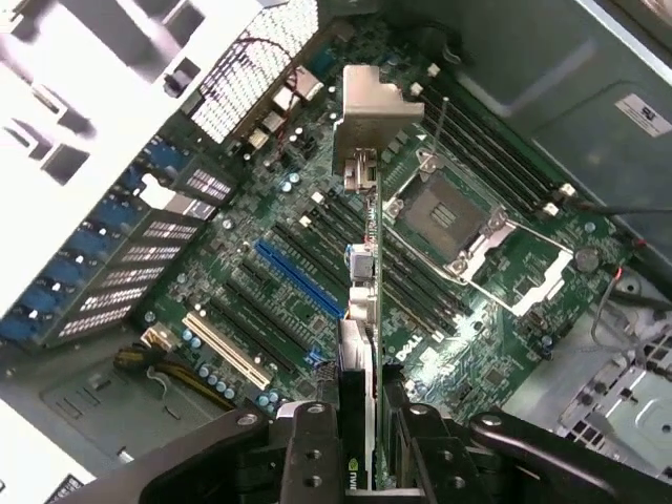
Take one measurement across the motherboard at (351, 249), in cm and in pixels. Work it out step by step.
Physical size ≈ 31.8 cm
Opposite edges: (220, 393), (482, 107)
Size in the image = √((482 - 220)² + (393 - 107)²) = 388 px
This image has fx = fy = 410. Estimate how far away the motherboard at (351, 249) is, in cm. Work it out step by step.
Distance = focal length × physical size / size in the image = 410 × 31.8 / 388 = 33.6 cm
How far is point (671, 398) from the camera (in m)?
0.263
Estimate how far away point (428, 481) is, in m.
0.075
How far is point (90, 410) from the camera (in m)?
0.233
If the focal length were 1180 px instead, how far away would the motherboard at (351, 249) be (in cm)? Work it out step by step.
Distance = focal length × physical size / size in the image = 1180 × 31.8 / 388 = 96.7 cm
